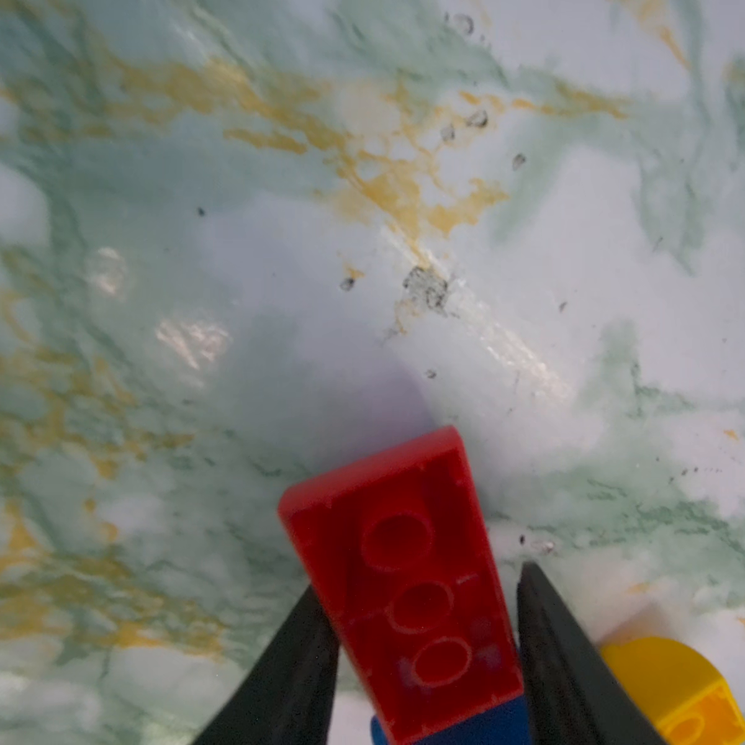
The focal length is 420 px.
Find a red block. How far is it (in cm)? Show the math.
Location: (370, 565)
Edges: (331, 622), (492, 560)
Size in the image = √((492 - 331)² + (622 - 560)²) = 173 px
Real size ≈ 3.2 cm
Distance from the camera = focal length × real size / size in the image = 420 × 3.2 / 173 = 7.8 cm
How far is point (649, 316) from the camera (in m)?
0.10
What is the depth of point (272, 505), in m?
0.09
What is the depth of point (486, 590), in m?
0.08
